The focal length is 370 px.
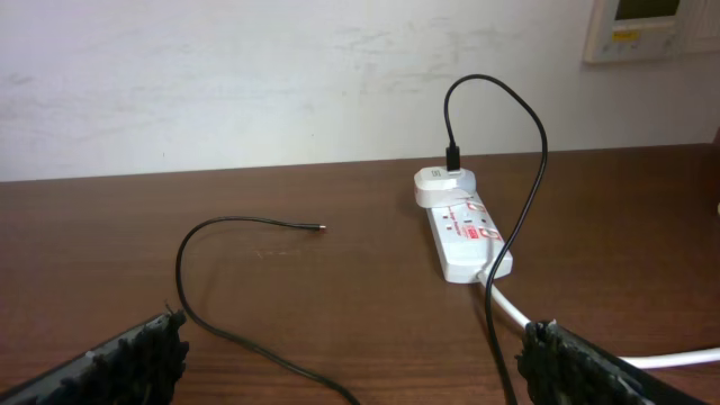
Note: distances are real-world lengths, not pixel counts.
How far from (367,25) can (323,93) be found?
0.389ft

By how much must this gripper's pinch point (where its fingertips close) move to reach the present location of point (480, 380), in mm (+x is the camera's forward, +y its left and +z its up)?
(167, -90, -94)

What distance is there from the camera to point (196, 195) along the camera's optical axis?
0.558 meters

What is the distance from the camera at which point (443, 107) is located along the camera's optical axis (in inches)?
22.63

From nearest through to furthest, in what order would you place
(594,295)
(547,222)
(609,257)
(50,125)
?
(594,295)
(609,257)
(547,222)
(50,125)

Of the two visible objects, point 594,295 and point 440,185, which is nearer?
point 594,295

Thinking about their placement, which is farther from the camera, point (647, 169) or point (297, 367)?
point (647, 169)

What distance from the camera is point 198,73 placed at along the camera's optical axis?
560 mm

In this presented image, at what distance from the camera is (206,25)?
1.728 ft

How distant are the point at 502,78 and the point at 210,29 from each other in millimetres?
439

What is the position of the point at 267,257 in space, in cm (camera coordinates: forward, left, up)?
(40.7, 10.0, -6.1)

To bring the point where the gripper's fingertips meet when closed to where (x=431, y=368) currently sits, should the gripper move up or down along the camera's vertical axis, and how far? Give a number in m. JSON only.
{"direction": "down", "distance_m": 0.090}

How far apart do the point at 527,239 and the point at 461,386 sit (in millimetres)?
204

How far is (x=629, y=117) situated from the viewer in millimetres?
573

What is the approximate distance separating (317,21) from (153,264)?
0.389 m

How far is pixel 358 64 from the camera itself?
54.8cm

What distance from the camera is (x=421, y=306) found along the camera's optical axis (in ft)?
1.074

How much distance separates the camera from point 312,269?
0.384m

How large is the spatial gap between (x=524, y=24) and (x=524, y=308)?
0.409 m

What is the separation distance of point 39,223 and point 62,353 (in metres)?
0.304

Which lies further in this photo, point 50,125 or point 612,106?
point 50,125

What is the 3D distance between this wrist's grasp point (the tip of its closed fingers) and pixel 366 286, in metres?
0.265

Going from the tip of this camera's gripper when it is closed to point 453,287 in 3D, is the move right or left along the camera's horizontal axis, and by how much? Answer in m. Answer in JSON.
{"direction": "right", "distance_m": 0.092}

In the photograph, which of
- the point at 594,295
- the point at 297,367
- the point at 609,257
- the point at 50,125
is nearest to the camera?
the point at 297,367

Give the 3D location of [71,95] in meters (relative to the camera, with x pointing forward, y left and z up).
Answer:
(0.581, 0.458, 0.172)

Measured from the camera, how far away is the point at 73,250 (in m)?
0.448

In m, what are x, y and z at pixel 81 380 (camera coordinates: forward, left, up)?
(0.063, 0.048, -0.031)
